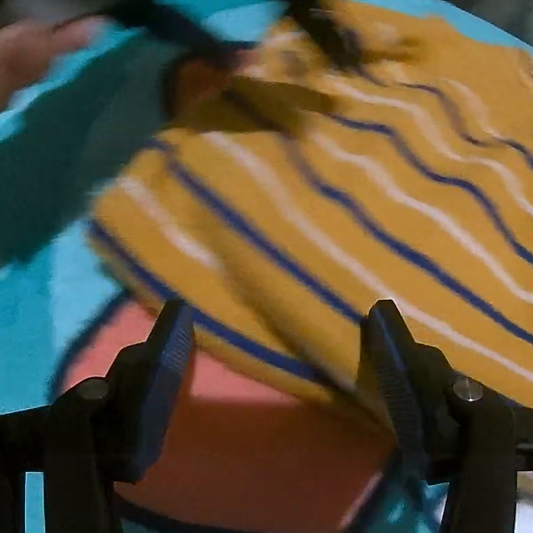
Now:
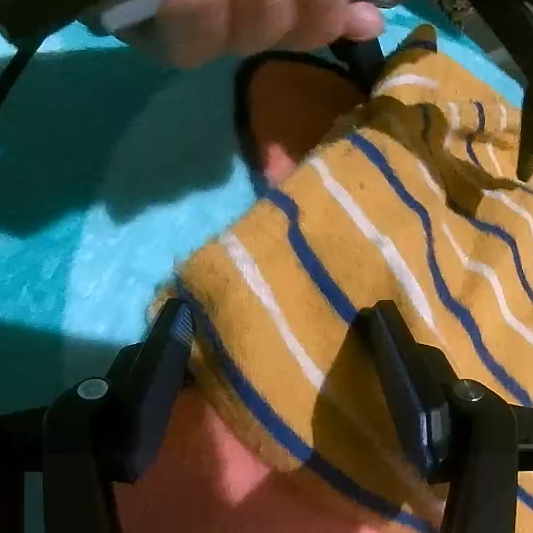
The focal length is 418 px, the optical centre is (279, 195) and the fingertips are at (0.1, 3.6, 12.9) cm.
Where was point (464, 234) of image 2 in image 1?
[338, 134]
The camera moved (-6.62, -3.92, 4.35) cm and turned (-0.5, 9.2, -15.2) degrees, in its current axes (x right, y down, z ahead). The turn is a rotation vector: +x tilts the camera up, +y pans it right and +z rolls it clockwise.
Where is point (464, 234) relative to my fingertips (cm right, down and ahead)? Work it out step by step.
In image 1: (338, 134)
Lens distortion: noticeable, but triangulation still works here
Corrected for the turn = (338, 134) rotated by (0.5, -9.2, 15.2) degrees = (286, 140)
Shift in x = 286 - 464 = -178 px
Pixels from centre = 286 - 279 = 7 px
Depth = (focal length * move right - pixels from centre * move ahead) / shift = (418 * (-6.62) - 7 * 4.35) / (-178) = (-2767.16 - 30.45) / (-178) = -2797.61 / (-178) = 15.7 cm
Right of the camera: about 7.5 cm
Down from the camera: about 1.6 cm
Offset = (right, down, depth) - fingertips = (7.5, 1.6, 15.7) - (0.1, 3.6, 12.9) = (7.4, -2.0, 2.8) cm
If I closed now, would that point be between the fingertips? no
